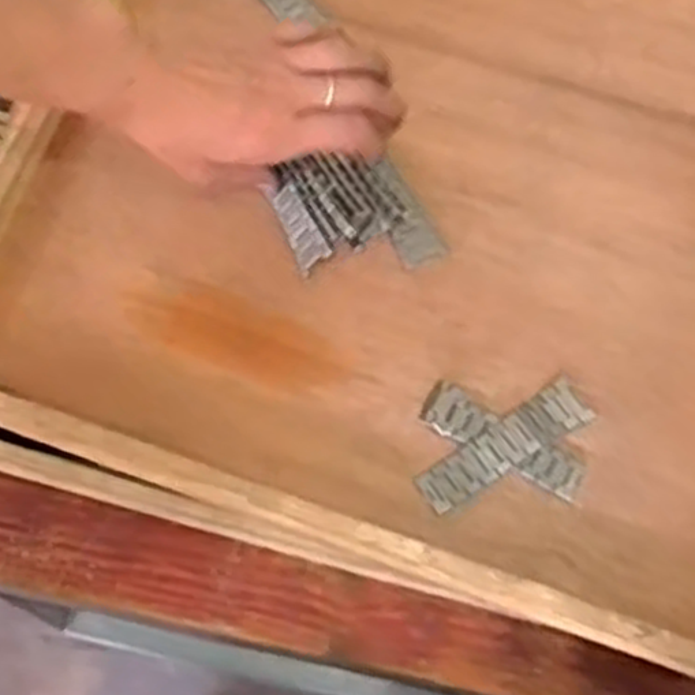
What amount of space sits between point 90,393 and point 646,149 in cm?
32.5

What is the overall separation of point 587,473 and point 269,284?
0.174 metres

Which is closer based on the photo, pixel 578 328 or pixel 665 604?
pixel 665 604

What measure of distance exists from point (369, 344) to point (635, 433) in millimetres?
130

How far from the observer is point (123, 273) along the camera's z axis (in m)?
0.498

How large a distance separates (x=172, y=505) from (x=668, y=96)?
1.159 feet

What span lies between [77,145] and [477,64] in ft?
0.757

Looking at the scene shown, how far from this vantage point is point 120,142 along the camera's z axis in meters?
0.528

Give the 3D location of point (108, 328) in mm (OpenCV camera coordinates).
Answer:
(-119, -9, 486)

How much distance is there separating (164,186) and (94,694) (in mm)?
599

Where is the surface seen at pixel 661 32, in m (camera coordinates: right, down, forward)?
(0.180, -0.183, 0.591)

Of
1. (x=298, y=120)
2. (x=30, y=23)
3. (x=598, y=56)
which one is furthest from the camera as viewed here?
(x=598, y=56)

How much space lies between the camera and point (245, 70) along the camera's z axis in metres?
0.442

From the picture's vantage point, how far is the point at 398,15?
575 millimetres

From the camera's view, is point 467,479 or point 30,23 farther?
point 467,479

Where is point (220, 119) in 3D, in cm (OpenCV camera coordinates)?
(-5.6, -10.1, 43.1)

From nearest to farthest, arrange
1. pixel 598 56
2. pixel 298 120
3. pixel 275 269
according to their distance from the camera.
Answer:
pixel 298 120 < pixel 275 269 < pixel 598 56

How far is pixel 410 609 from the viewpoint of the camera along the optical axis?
497 mm

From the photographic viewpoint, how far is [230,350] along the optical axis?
488 millimetres

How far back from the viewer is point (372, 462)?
0.478 metres

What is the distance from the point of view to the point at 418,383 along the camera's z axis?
0.494 metres

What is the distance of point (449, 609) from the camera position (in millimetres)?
498

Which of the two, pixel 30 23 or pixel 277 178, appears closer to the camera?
pixel 30 23
